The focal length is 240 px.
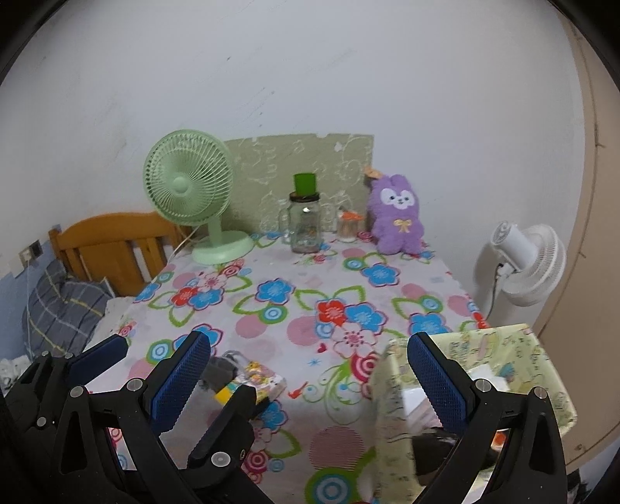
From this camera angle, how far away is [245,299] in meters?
0.429

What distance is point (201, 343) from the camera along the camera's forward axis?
0.097m

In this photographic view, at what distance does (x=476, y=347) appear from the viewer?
20.2cm

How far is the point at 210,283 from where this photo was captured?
47.6 centimetres

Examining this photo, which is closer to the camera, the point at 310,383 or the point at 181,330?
the point at 310,383

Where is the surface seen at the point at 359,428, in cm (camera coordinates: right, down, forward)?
(5.7, 17.9, 21.5)

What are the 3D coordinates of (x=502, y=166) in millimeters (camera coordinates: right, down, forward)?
(639, -325, 538)

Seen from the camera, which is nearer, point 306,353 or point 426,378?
point 426,378

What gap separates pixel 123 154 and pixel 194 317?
655 millimetres

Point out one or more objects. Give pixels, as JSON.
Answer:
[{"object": "pale yellow-green fabric bin", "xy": [515, 351]}]

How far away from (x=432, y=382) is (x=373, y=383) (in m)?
0.170

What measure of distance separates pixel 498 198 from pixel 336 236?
0.589 m

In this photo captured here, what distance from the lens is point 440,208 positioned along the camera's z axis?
0.636m

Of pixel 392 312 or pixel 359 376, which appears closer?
pixel 359 376

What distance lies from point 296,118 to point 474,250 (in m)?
0.721

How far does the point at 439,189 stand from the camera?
60.8 centimetres

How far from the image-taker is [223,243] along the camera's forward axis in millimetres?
593

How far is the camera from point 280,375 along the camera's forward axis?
11.25 inches
